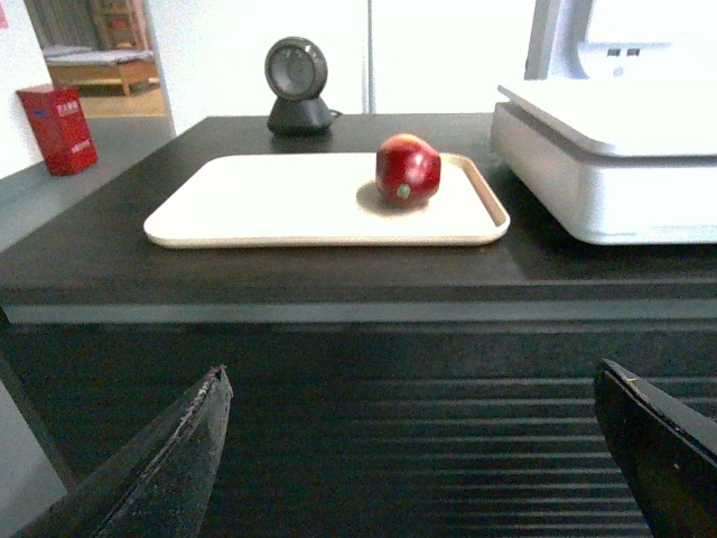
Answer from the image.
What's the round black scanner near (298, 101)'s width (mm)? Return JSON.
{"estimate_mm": 84}
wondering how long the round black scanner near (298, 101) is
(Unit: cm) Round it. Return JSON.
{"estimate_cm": 13}
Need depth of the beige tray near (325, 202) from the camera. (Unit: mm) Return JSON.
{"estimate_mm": 445}
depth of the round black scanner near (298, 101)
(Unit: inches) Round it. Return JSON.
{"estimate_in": 27}
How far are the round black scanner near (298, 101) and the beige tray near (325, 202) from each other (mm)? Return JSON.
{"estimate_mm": 309}
